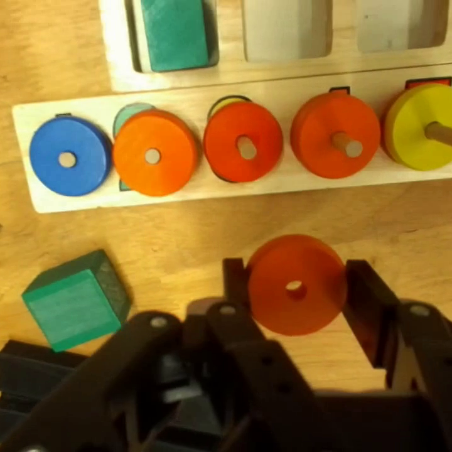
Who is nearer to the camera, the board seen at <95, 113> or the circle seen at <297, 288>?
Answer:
The circle
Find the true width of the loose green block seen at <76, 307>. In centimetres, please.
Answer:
4.8 cm
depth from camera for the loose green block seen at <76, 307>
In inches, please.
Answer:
9.2 in
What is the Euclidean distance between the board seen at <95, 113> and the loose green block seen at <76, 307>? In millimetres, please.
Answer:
97 mm
